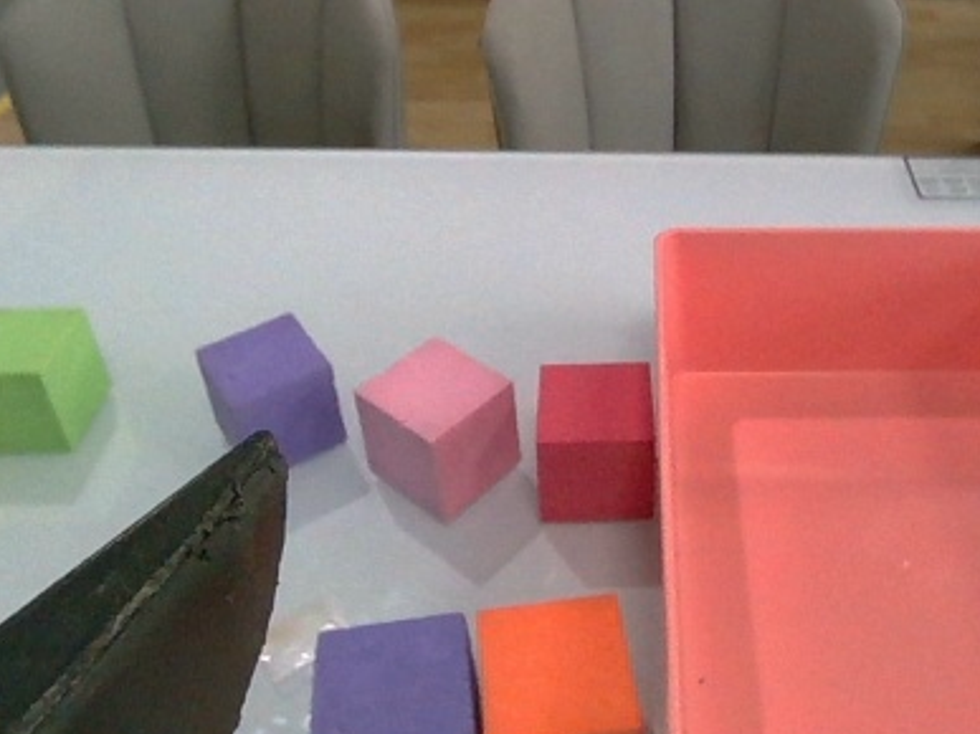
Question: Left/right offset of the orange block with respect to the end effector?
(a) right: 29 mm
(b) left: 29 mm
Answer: (b) left: 29 mm

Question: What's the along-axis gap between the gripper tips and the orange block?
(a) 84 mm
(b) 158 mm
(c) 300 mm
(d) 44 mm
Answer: (b) 158 mm

